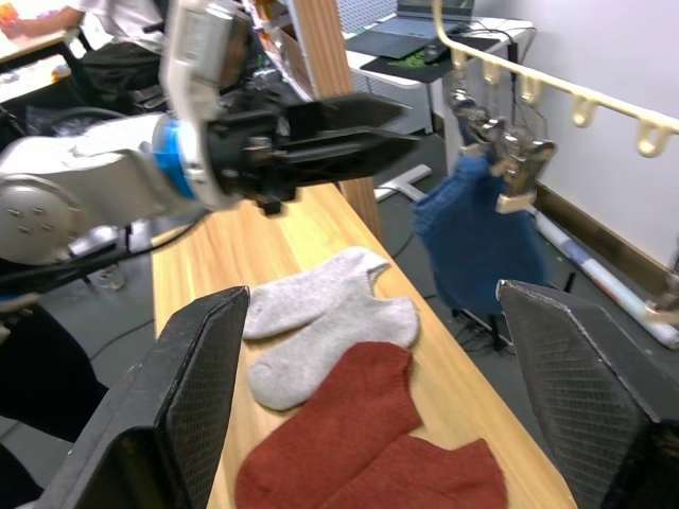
Q: If you measured straight from the surface at (157, 285) to the surface at (423, 62) with a ruler, what would you get?
[A] 1382 mm
[B] 2154 mm
[C] 3359 mm
[D] 886 mm
A: D
Q: I want to know how far the surface at (404, 76) is from the camera.
[A] 1848 mm
[B] 1065 mm
[C] 3207 mm
A: B
Q: What distance separates the surface at (157, 285) from the camera?
[A] 299 mm
[B] 562 mm
A: B
Q: Guess how far the surface at (17, 172) is from the lens.
[A] 223 mm
[B] 863 mm
[C] 439 mm
[D] 1698 mm
A: A
Q: How far back from the surface at (343, 336) is the surface at (423, 62) along the optical axis?
[A] 373 mm
[B] 649 mm
A: B
Q: Camera-to-surface at (314, 203) range?
[A] 628 mm
[B] 289 mm
A: A
Q: Report the depth value at the surface at (241, 419).
[A] 399 mm
[B] 234 mm
A: A
